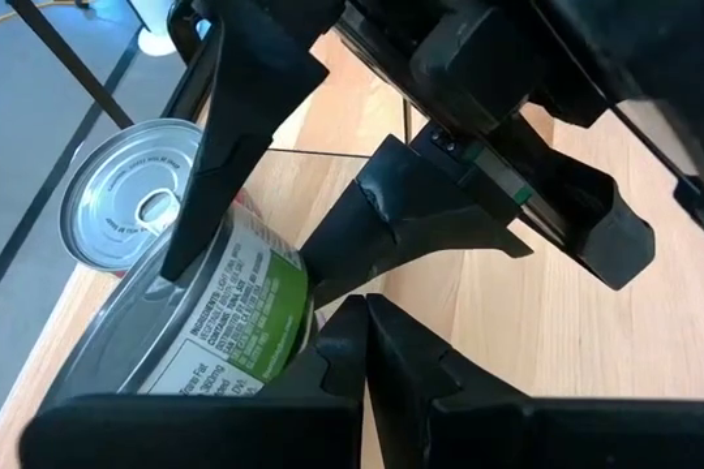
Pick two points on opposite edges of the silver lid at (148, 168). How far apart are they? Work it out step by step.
Real span ≈ 8.5 cm
Opposite edges: (71, 253), (191, 123)
Apparent span = √((191 - 71)² + (253 - 123)²) = 177 px
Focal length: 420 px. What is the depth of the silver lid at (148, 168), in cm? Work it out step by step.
Depth = focal length · real span / apparent span = 420 · 8.5 / 177 = 20.2 cm
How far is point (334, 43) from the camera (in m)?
0.381
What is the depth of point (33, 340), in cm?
136.2
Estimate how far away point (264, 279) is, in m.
0.098
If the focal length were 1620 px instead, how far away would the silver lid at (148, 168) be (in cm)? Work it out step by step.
Depth = focal length · real span / apparent span = 1620 · 8.5 / 177 = 77.8 cm
